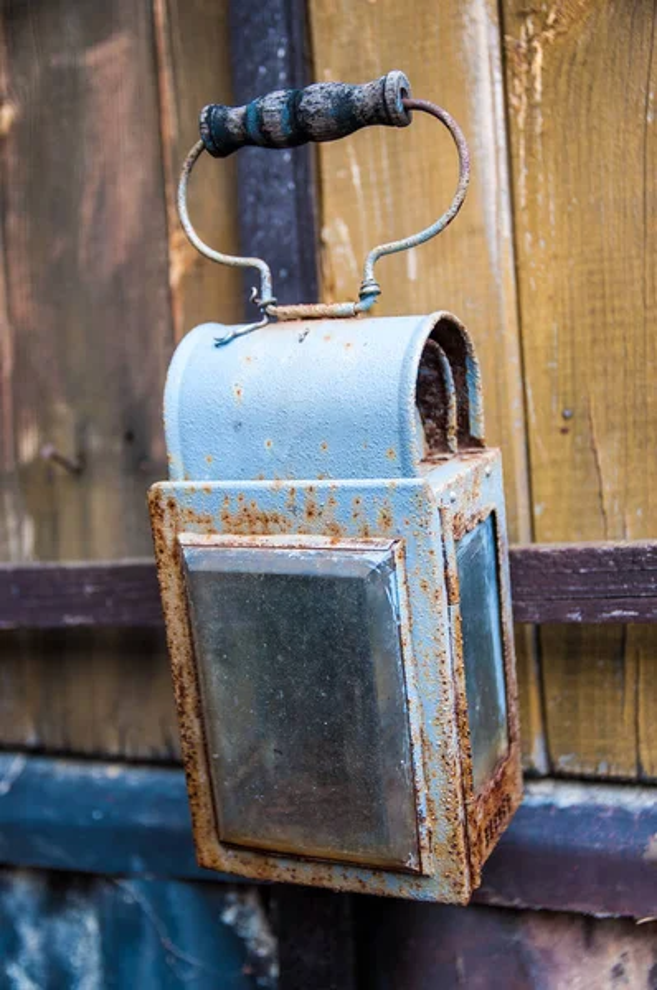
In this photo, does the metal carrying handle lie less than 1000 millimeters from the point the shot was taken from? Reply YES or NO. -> YES
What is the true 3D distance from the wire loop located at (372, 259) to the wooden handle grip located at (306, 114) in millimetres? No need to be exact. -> 67
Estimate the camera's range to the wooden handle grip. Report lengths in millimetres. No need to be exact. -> 621
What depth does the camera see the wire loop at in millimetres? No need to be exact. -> 620
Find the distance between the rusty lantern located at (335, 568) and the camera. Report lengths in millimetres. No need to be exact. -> 596
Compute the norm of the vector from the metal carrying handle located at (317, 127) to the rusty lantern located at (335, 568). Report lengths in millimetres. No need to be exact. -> 185
